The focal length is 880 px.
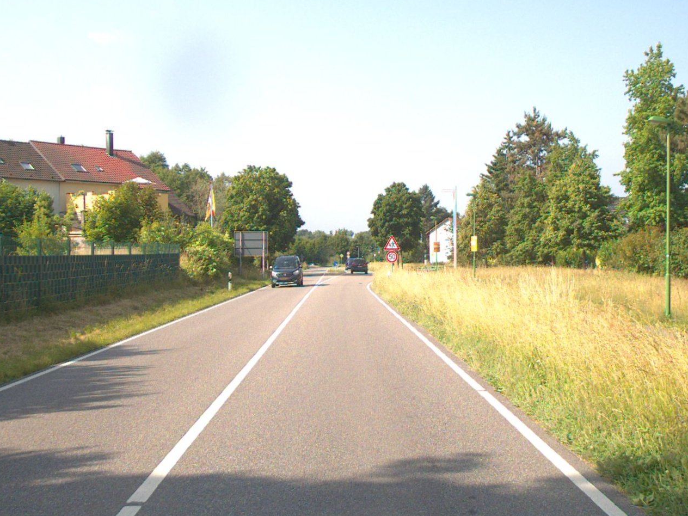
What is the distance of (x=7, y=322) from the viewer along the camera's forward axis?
750 inches

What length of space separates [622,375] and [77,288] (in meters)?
20.2

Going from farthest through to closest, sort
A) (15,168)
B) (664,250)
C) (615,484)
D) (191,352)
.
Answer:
(15,168) → (664,250) → (191,352) → (615,484)

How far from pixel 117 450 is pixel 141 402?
99.0 inches

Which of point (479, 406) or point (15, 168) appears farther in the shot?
point (15, 168)

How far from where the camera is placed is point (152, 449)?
719cm

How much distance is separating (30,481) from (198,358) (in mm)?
7766

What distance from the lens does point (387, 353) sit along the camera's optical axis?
14.8m

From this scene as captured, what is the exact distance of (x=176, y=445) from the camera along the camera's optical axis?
24.1 feet

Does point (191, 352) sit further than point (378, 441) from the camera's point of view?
Yes

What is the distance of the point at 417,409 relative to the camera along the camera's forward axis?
363 inches

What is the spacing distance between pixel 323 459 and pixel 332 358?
6915 millimetres

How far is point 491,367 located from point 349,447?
18.0ft

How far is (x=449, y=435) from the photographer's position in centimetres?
788

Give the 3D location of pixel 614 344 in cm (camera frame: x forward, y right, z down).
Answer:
(777, 239, 73)

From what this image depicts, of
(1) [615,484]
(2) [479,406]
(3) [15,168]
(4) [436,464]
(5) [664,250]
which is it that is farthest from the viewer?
(3) [15,168]

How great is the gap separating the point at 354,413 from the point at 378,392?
151 centimetres

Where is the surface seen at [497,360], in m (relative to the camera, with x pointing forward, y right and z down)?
(12.56, 2.20, 1.40)

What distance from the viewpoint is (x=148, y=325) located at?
21.5 m

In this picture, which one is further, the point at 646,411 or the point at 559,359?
the point at 559,359

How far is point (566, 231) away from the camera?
59.7 meters

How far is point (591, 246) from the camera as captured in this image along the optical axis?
59664 millimetres

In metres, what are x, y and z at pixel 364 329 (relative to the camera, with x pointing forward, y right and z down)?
(20.06, 0.47, 1.55)
